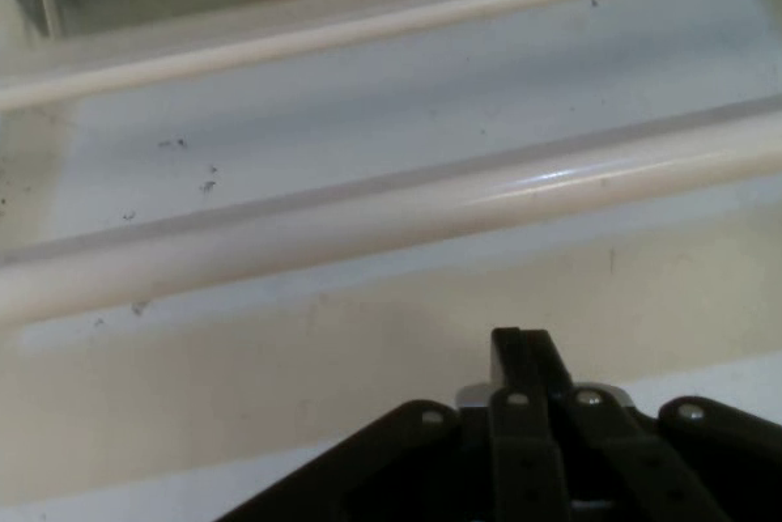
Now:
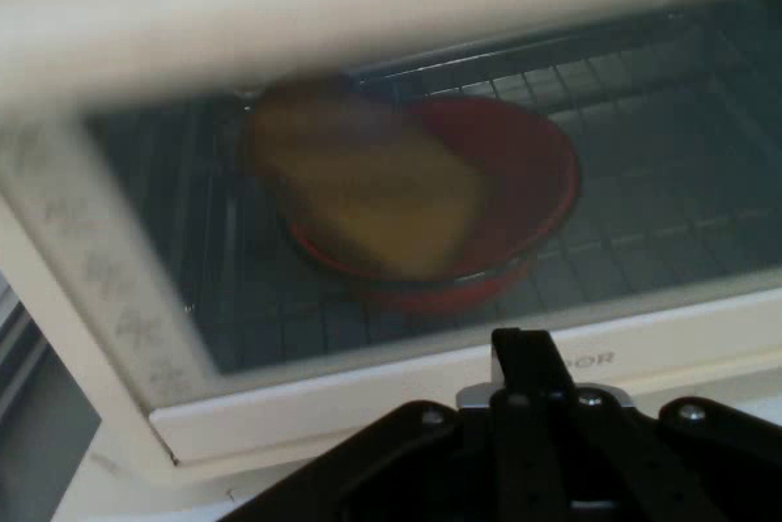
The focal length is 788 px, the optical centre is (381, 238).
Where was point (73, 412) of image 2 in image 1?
out of view
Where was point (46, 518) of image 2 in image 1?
out of view
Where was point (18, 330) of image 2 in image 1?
out of view
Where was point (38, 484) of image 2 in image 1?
out of view
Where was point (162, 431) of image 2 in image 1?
out of view
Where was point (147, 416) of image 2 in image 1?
out of view
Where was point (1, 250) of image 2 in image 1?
out of view
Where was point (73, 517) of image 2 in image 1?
out of view
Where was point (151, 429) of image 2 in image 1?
out of view
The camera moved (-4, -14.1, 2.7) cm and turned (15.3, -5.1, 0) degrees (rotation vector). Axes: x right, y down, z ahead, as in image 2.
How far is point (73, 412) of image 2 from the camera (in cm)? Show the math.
In image 1: out of view, so can't triangulate
Depth by eye ≈ 50.3 cm
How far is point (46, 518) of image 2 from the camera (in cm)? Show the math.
In image 1: out of view, so can't triangulate
Depth by eye ≈ 44.4 cm
